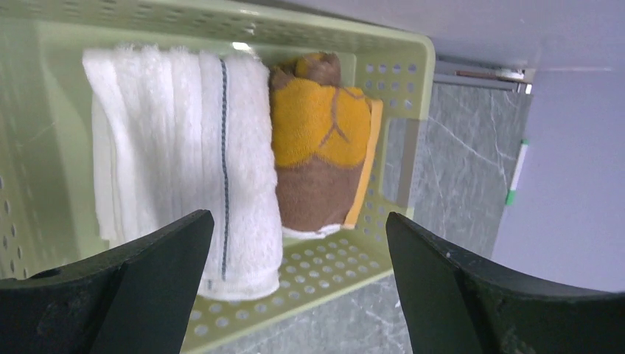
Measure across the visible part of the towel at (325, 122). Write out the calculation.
Real size: about 15.0 cm
Endpoints: (324, 53), (328, 233)
Size in the image = sqrt((328 - 324)^2 + (233 - 53)^2) = 180 px
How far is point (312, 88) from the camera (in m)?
0.22
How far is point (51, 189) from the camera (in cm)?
20.6
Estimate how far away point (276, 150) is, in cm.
23.6
